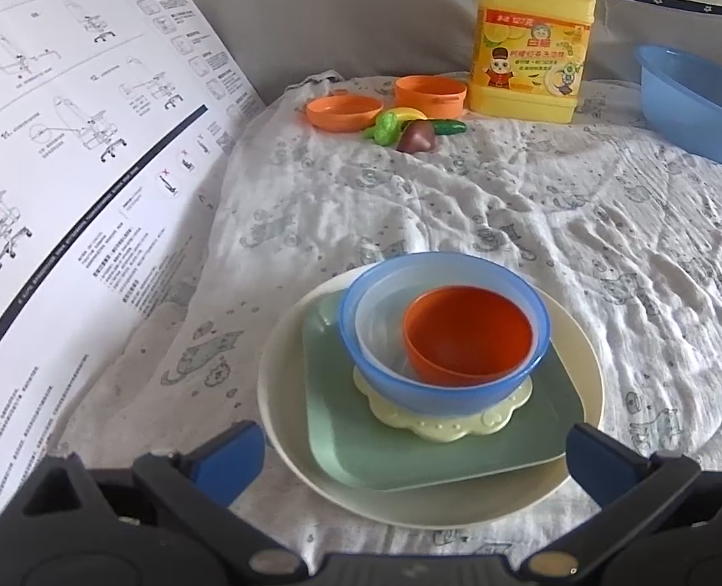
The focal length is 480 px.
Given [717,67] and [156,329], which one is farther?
[717,67]

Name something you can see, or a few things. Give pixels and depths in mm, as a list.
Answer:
- blue bowl [381, 360]: 219 mm
- orange bowl [466, 334]: 243 mm
- cream round plate [279, 410]: 238 mm
- green square plate [344, 442]: 230 mm
- pale yellow scalloped dish [440, 424]: 224 mm

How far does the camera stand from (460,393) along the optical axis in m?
0.196

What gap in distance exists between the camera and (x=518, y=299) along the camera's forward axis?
0.796 ft

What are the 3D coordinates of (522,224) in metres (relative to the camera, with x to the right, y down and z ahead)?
(0.133, -0.058, 0.375)

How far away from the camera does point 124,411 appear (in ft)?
0.870

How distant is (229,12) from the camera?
0.664m

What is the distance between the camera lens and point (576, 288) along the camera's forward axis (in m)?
0.319

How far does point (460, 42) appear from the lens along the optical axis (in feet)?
2.152

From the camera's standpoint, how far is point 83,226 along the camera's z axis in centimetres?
33.4

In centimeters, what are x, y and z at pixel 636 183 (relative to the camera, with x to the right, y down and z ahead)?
(30.5, -12.6, 45.6)

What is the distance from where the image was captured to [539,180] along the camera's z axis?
0.446 m

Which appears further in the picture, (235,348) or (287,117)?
(287,117)

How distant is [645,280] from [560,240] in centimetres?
7.9

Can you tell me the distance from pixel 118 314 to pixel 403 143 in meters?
0.325

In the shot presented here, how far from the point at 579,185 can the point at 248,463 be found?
439mm

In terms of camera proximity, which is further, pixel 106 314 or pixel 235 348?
pixel 106 314

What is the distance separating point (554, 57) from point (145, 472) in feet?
2.019
